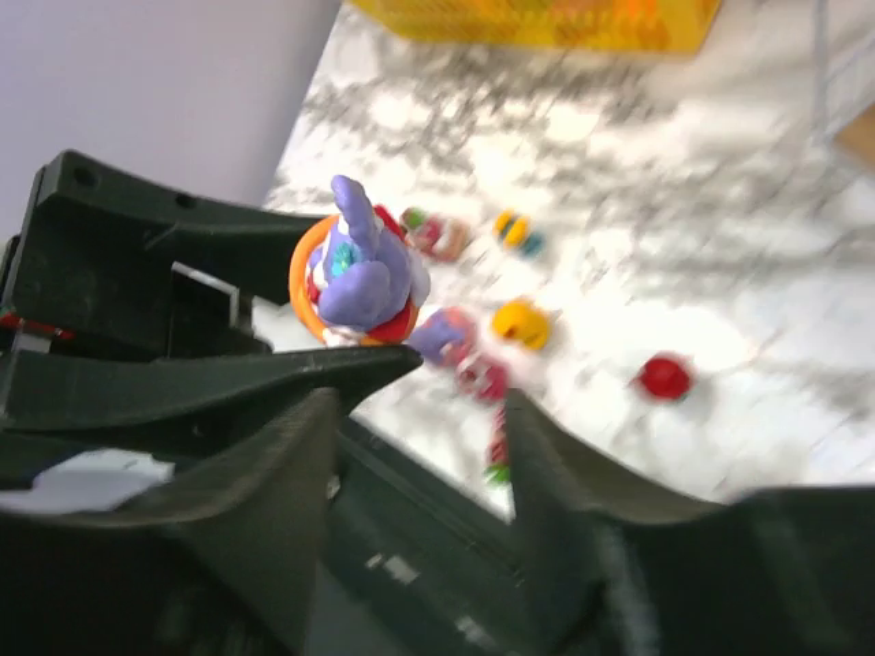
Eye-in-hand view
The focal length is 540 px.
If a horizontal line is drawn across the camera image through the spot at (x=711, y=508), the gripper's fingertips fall above it.
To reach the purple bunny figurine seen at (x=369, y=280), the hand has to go left.
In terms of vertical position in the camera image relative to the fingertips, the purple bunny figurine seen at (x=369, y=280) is further up.
